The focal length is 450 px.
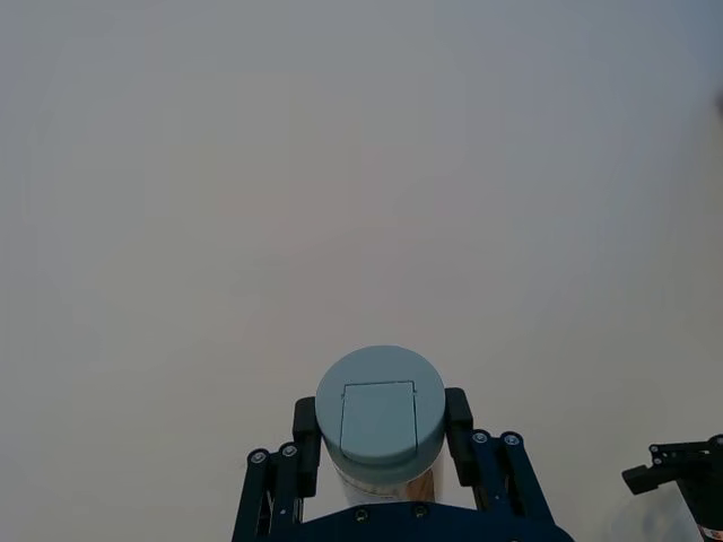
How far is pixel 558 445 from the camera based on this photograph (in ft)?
1.716

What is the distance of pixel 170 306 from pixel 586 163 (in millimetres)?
557

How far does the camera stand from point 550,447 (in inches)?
20.41

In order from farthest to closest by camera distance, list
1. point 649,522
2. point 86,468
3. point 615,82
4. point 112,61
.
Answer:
point 615,82
point 649,522
point 112,61
point 86,468

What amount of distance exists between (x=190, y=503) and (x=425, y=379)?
1.003ft

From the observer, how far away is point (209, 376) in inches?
15.75

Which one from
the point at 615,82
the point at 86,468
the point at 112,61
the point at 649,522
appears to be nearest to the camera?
the point at 86,468

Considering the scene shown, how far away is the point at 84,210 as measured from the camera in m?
0.385

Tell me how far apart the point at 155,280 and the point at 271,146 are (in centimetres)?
17.4

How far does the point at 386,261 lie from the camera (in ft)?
1.577

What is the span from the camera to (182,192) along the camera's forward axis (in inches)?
16.44

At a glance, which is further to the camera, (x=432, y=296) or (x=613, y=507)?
(x=613, y=507)

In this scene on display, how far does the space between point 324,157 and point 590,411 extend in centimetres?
44.4

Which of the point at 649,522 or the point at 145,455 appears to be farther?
the point at 649,522

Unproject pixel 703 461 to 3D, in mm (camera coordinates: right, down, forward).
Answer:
(240, 139, 311)

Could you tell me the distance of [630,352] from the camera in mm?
589

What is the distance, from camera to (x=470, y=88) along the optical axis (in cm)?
55.6

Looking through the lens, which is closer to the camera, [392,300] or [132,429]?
[132,429]

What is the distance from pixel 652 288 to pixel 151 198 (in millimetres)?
647

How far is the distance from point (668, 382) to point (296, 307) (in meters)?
0.528

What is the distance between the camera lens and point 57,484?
34.6 centimetres

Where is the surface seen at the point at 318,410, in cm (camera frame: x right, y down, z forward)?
(-1.8, 5.8, 17.7)

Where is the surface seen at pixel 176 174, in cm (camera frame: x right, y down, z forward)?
(-17.6, -8.5, 41.8)
